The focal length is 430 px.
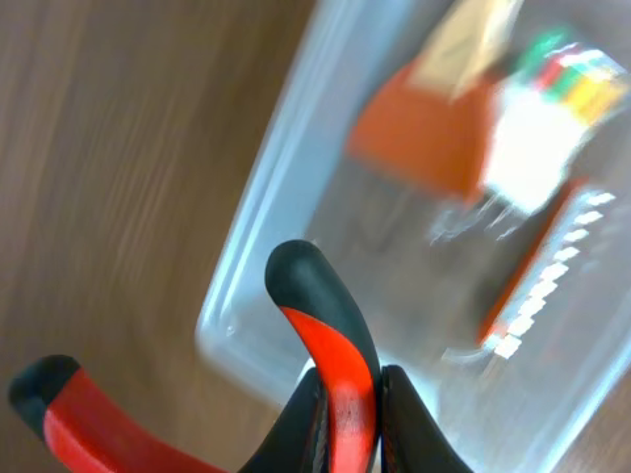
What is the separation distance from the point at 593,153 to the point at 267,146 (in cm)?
21.4

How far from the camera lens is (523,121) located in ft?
0.735

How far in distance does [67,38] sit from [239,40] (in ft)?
0.457

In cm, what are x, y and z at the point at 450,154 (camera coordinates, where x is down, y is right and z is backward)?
(-4.7, 7.6, -23.5)

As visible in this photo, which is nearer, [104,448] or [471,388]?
[104,448]

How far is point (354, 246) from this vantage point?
0.299 m

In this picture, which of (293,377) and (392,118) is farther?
(293,377)

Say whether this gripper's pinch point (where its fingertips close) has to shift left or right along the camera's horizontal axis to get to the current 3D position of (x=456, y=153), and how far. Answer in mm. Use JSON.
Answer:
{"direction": "right", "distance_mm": 70}

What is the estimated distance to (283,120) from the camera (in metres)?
0.301

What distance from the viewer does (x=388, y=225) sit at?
0.290 m

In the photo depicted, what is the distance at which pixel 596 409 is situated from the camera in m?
0.269

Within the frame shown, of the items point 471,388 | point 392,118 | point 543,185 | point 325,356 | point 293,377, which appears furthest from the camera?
point 293,377

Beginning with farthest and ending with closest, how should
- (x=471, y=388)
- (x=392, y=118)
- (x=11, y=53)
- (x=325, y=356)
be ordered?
1. (x=11, y=53)
2. (x=471, y=388)
3. (x=392, y=118)
4. (x=325, y=356)

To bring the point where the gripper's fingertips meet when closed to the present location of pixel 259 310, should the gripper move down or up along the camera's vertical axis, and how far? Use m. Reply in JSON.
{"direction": "down", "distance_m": 0.022}

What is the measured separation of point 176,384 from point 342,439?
1.018ft

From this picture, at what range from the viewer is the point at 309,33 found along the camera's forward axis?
0.941ft

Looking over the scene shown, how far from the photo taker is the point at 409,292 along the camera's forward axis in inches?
11.55

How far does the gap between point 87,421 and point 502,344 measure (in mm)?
258

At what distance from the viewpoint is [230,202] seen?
32.1 cm

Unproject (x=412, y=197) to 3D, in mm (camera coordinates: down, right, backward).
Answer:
(-26, 65, -283)

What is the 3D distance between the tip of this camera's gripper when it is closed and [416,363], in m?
0.222

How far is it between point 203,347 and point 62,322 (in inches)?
5.13

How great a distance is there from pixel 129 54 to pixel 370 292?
247 mm

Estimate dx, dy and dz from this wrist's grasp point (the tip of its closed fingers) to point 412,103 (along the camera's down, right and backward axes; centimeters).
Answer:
(-11.3, 4.9, -15.4)

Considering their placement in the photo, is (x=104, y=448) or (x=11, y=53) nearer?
(x=104, y=448)

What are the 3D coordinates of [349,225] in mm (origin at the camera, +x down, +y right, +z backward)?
(-8, 24, -298)

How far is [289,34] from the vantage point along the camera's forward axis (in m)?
0.291
